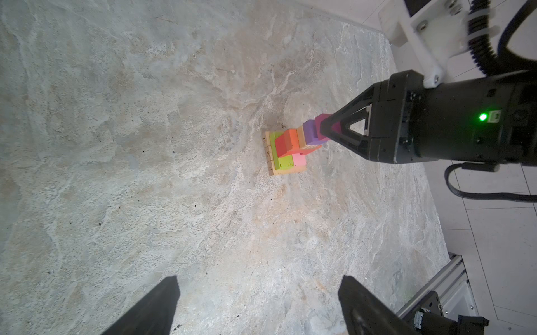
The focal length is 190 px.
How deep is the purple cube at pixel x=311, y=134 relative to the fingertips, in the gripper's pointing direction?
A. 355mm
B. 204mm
B. 204mm
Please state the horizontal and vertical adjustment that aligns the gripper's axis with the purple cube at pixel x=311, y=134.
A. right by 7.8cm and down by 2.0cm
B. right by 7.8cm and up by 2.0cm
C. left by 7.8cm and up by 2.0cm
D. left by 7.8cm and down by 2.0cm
B. right by 7.8cm and up by 2.0cm
